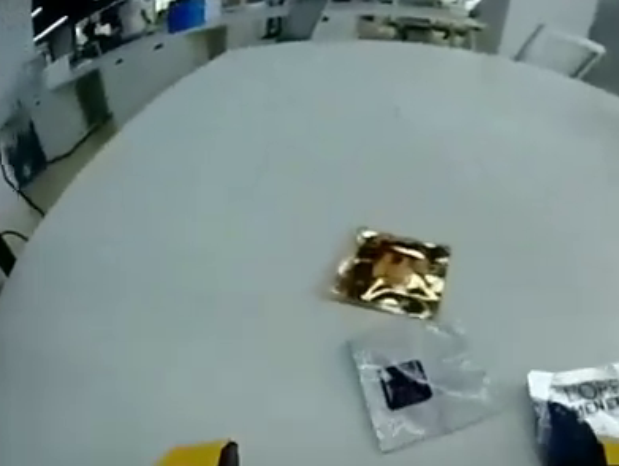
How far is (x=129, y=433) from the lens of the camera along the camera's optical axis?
14.1 cm

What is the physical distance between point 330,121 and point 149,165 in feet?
0.69

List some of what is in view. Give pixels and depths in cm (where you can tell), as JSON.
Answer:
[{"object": "black-and-green pouch", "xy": [599, 403], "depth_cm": 11.1}, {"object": "wide round white desk", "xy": [179, 229], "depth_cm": 25.6}, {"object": "crumpled gold foil packet", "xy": [398, 273], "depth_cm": 19.6}, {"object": "clear sachet", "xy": [409, 387]}]

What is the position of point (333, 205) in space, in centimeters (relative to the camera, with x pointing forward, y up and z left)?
(25.3, 2.1, -1.7)

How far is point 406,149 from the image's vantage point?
31.2cm

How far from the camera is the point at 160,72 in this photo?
2.10 metres

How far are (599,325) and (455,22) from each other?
93.98 inches

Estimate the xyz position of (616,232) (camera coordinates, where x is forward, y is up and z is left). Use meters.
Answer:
(0.209, 0.016, -0.271)

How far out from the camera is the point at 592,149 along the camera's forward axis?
33.4cm

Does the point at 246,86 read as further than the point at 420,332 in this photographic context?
Yes

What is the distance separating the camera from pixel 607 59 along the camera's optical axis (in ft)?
5.85

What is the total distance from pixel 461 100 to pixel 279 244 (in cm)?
36.3

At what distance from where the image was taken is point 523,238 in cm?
21.0

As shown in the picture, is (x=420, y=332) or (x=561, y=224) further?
(x=561, y=224)

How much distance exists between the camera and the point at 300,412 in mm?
142

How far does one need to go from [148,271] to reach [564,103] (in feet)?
2.30

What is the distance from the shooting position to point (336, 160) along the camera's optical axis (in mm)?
302

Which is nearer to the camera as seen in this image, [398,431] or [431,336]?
[398,431]
